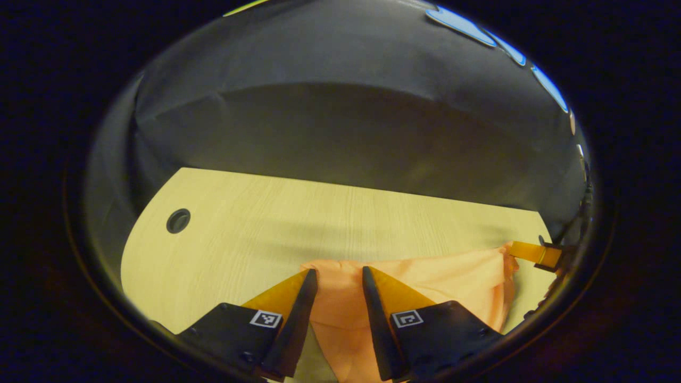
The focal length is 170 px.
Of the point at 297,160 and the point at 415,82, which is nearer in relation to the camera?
the point at 415,82

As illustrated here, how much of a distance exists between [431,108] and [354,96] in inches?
4.48

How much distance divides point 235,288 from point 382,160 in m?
0.338

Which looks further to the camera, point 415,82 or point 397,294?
point 415,82

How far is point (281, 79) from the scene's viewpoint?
0.165 m

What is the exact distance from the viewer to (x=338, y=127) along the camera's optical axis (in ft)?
0.739

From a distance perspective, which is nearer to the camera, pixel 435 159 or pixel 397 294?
pixel 397 294

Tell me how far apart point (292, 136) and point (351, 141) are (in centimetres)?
9.0

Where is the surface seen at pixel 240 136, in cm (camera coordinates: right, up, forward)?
(-16.6, 11.1, 22.9)

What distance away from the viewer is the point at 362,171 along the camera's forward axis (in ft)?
0.944

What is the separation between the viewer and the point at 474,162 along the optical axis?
0.253m

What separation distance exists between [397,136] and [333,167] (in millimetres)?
119

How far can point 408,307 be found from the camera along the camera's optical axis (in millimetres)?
80

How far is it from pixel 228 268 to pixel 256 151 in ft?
0.759

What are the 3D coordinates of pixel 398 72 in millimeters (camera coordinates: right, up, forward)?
(74, 181, 154)

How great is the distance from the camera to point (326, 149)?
0.254 metres

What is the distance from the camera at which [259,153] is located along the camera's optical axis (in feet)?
0.848

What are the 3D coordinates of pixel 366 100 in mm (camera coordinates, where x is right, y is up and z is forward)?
(34, 146, 195)

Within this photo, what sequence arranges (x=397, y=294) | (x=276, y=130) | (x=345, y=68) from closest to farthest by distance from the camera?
(x=397, y=294) < (x=345, y=68) < (x=276, y=130)

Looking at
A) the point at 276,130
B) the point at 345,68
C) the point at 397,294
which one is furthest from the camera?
the point at 276,130

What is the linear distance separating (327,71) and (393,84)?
0.087 m

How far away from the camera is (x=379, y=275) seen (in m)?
0.137

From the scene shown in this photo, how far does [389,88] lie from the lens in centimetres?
17.4
